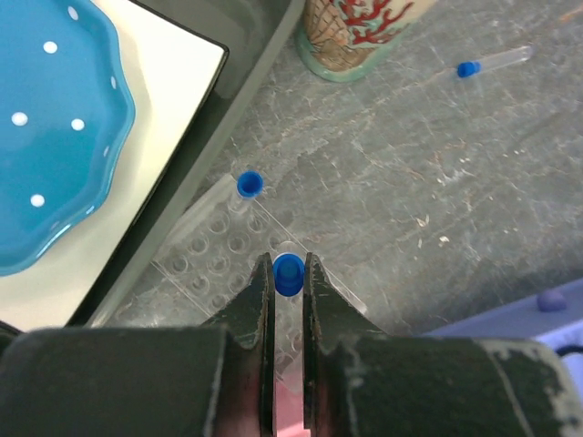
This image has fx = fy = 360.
Hey, quick question: would the blue cap at x=250, y=182 be too wide for the gripper if the fingers open to 0.03 m? Yes or no?
No

Taking the blue cap at x=250, y=182 as reference, does the blue dotted plate at x=67, y=109 lie to the right or left of it in the picture?
left

The direction from the blue cap at x=250, y=182 to the blue dotted plate at x=67, y=109 in the image: down or up?
up

